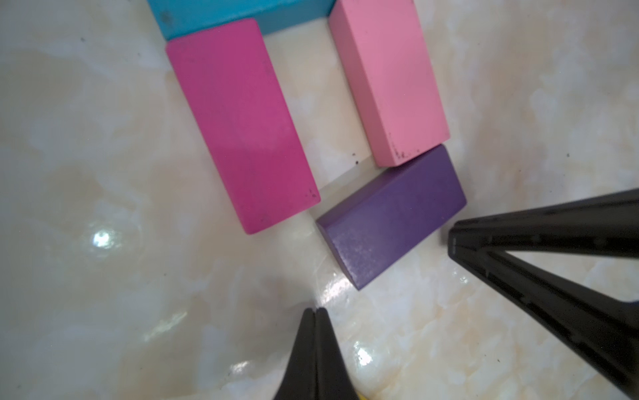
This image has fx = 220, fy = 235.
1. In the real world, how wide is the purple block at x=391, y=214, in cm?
3.1 cm
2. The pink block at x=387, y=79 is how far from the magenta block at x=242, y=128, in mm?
55 mm
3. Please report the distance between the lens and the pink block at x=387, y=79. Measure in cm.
8.3 cm
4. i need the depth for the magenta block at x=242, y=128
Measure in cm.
7.2 cm
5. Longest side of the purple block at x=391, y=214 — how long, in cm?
6.1 cm
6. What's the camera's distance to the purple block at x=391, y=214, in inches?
3.5 in
